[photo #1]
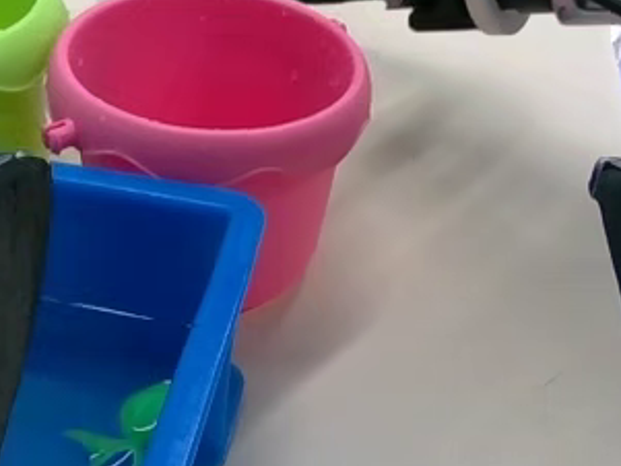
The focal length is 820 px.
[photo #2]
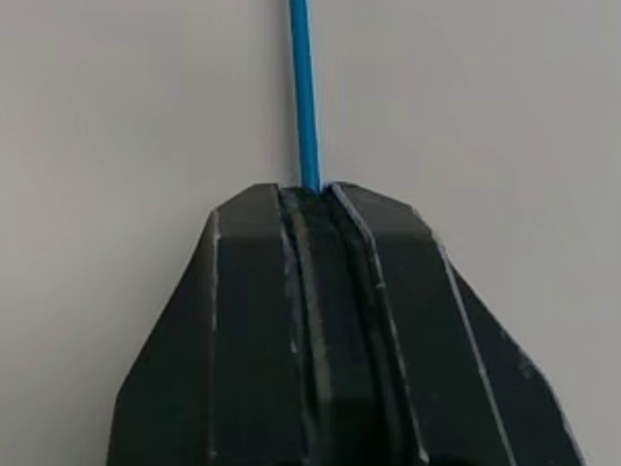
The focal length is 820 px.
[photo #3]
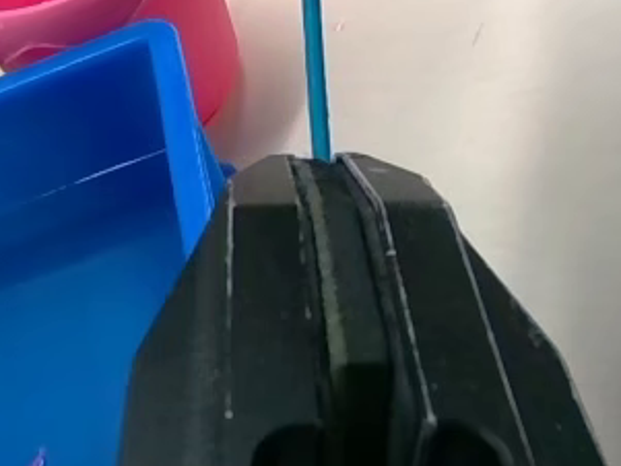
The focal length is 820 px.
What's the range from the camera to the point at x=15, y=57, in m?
0.282 meters
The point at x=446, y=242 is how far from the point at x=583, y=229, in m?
0.237 meters
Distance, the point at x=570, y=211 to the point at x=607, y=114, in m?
0.050 meters
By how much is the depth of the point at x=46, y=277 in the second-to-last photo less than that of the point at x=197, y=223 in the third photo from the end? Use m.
0.158 meters
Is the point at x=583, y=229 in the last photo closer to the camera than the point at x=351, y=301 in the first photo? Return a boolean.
True
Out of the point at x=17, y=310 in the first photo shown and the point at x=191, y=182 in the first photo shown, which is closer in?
The point at x=17, y=310 in the first photo shown
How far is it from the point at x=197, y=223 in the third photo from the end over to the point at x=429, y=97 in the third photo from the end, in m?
0.271 meters
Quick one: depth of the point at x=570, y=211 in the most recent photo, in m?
0.296 meters
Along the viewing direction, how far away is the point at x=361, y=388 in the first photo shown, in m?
0.311 meters
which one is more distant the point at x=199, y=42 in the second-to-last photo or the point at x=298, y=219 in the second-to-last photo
The point at x=199, y=42 in the second-to-last photo
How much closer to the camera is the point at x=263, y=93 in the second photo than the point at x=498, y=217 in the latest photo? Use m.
0.195 meters
